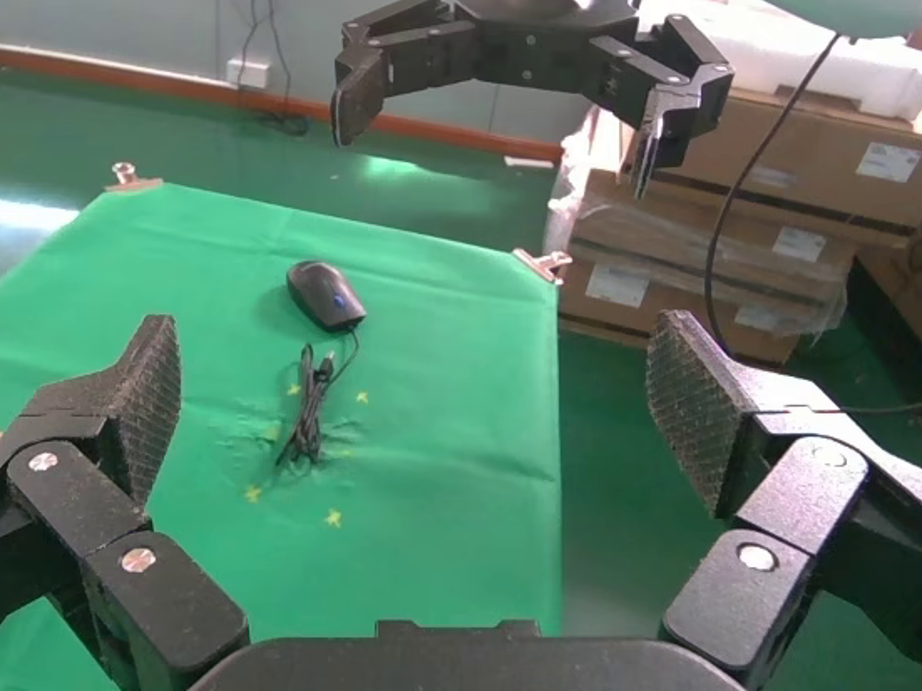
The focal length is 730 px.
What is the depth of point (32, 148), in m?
2.702
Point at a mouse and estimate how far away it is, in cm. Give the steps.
Pixel: (327, 295)
Endpoints: (305, 314), (345, 276)
Apparent size = √((345 - 305)² + (314 - 276)²) = 55 px
Actual size ≈ 6.0 cm
Distance = focal length · actual size / apparent size = 730 · 6.0 / 55 = 79.6 cm
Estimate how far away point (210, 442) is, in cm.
61.3
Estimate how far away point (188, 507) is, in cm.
55.6
